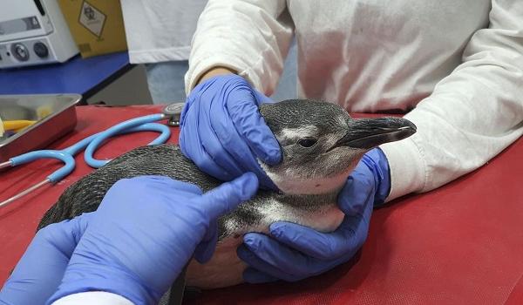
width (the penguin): 6.6 in.
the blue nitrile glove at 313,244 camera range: 23.4 in.
